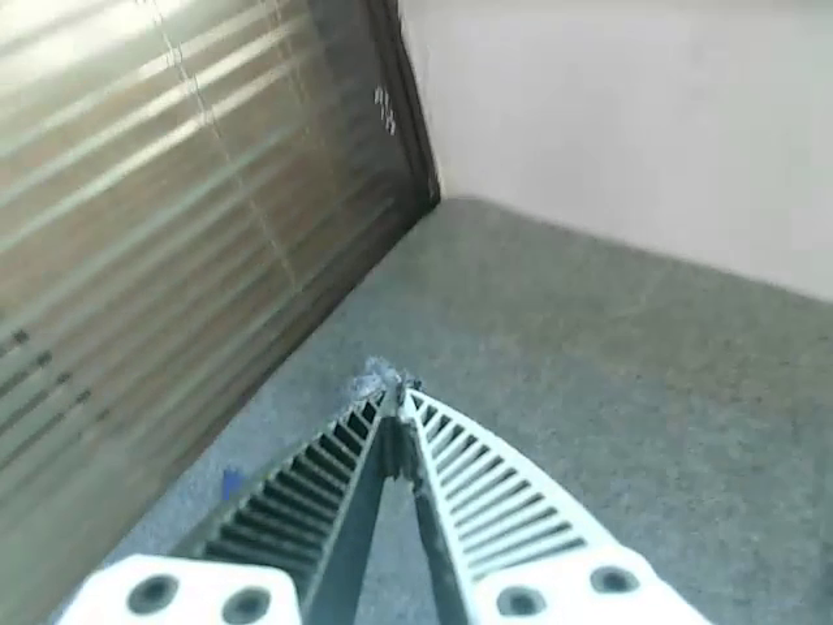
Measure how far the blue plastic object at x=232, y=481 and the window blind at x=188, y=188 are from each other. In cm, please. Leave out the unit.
23.5
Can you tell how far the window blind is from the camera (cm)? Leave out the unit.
46.1
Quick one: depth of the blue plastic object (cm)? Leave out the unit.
47.6
